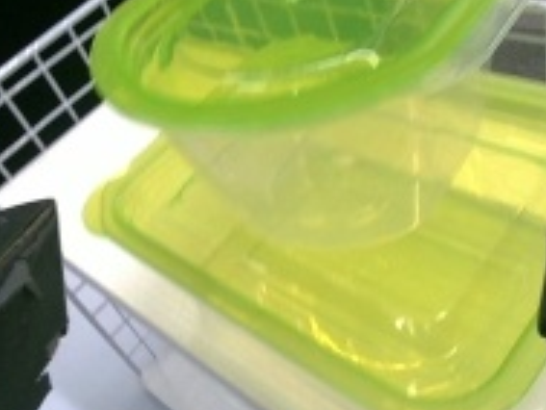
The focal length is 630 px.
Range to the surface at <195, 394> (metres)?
Roughly 0.430 m.
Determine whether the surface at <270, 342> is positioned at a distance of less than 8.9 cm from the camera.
No.
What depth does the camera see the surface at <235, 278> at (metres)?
Roughly 0.181 m.
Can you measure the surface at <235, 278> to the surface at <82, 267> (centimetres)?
Roughly 11.6 cm.
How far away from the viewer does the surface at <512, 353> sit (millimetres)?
Roughly 135 mm.
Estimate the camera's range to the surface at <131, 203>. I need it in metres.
Roughly 0.212 m.
